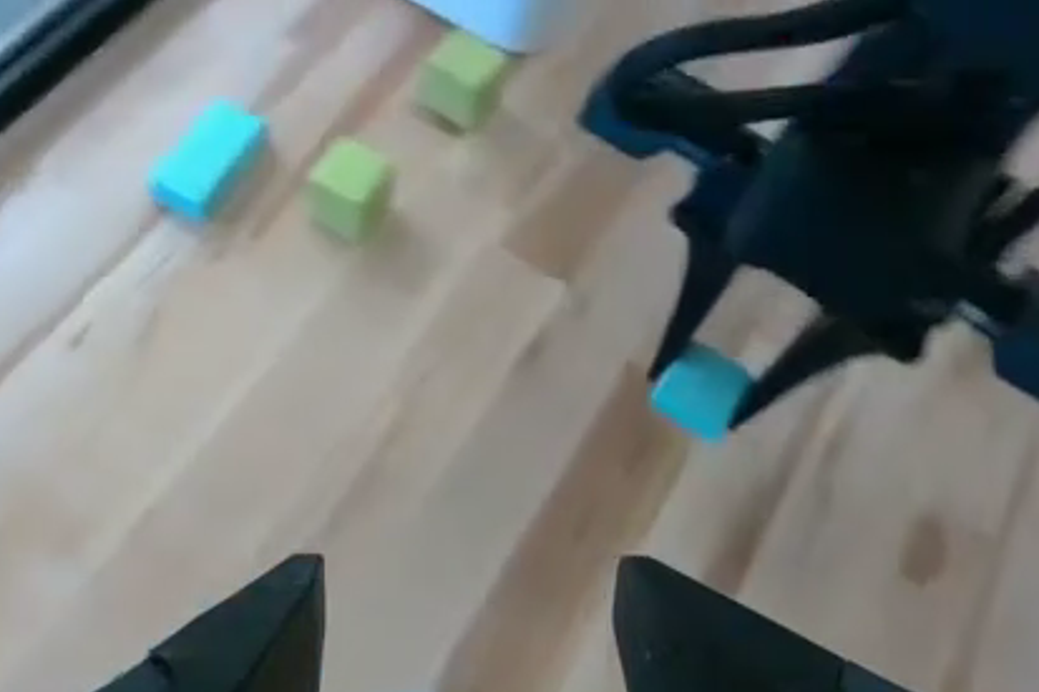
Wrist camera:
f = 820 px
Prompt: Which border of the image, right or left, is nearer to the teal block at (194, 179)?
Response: left

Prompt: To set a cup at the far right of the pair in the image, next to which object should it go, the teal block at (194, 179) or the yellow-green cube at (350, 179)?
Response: the yellow-green cube

